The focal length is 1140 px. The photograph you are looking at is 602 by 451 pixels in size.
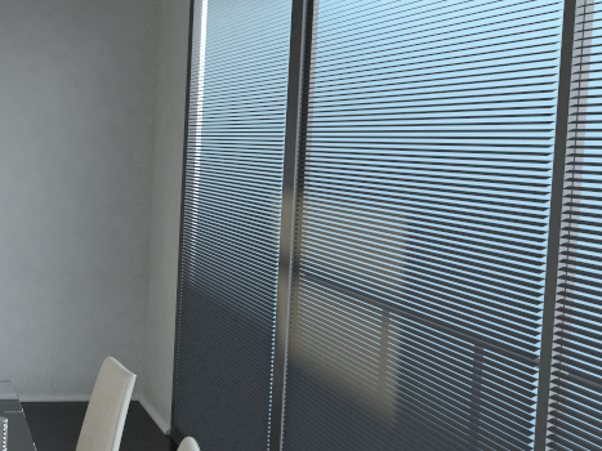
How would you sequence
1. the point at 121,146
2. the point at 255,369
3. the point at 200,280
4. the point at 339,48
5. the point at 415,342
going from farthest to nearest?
1. the point at 121,146
2. the point at 200,280
3. the point at 255,369
4. the point at 339,48
5. the point at 415,342

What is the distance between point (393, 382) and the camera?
11.6 feet

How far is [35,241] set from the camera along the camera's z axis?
711 centimetres

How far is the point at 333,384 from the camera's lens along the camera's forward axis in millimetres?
4022

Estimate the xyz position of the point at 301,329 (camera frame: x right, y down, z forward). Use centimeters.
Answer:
(0, 40, 439)

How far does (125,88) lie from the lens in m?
7.22

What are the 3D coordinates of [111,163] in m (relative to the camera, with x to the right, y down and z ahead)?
(-1.21, -0.40, 7.22)

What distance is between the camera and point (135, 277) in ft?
24.1

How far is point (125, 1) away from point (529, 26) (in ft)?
15.5

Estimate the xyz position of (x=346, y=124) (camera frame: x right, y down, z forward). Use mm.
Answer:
(158, -358, 4063)

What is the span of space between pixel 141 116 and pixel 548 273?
491cm

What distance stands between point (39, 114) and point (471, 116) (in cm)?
450

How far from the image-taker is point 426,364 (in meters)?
3.30

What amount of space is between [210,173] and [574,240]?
3.47 meters

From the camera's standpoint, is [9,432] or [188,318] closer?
[9,432]

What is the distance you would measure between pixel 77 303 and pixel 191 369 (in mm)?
1462

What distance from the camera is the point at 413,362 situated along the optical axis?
3.40m

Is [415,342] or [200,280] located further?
[200,280]

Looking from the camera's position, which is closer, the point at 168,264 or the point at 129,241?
the point at 168,264

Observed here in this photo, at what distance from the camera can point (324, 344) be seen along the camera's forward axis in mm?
4210

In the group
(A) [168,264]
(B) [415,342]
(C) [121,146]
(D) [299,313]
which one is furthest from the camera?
(C) [121,146]

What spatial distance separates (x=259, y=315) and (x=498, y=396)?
84.7 inches

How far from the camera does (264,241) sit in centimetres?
485
